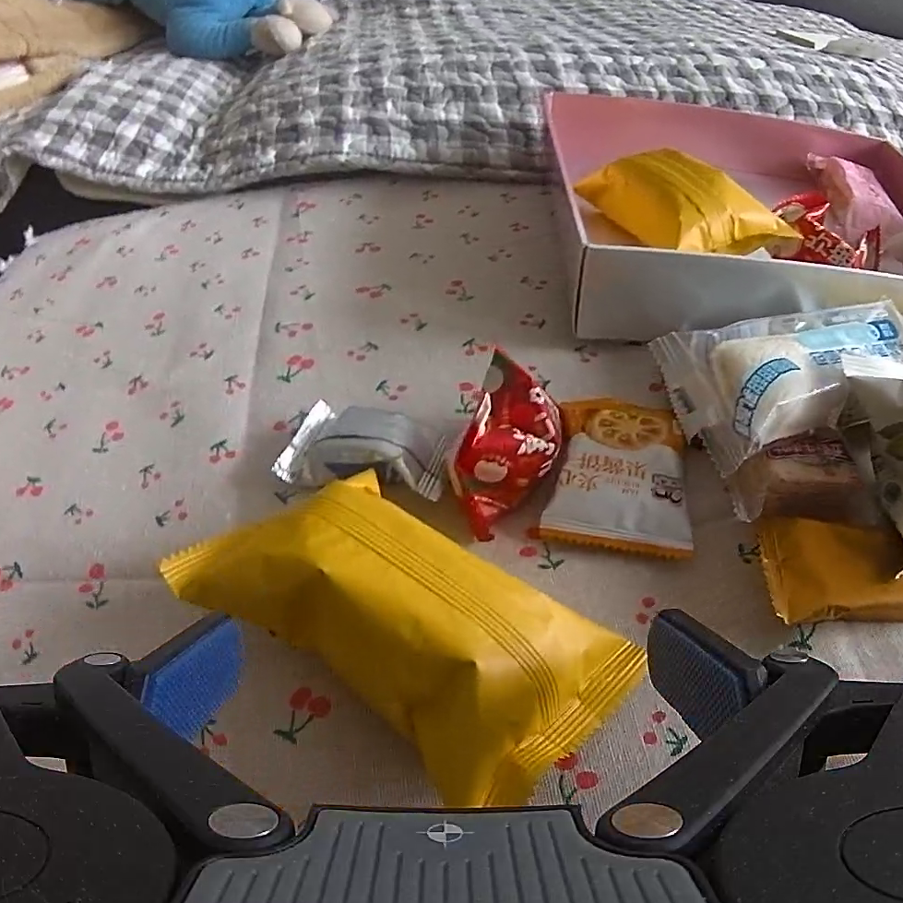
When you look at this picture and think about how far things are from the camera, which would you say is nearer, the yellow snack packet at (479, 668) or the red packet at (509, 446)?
The yellow snack packet
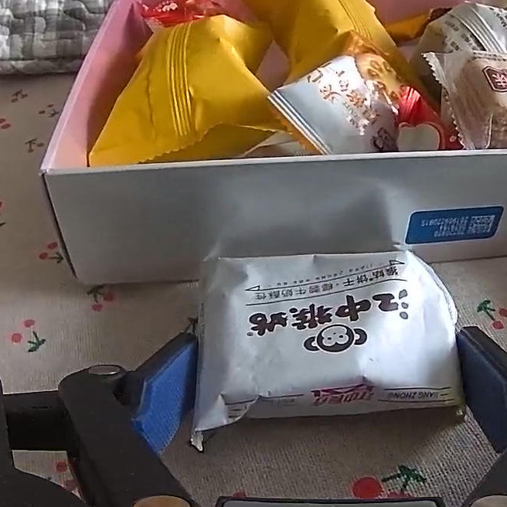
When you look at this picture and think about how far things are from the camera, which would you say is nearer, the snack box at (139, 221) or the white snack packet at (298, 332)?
The white snack packet
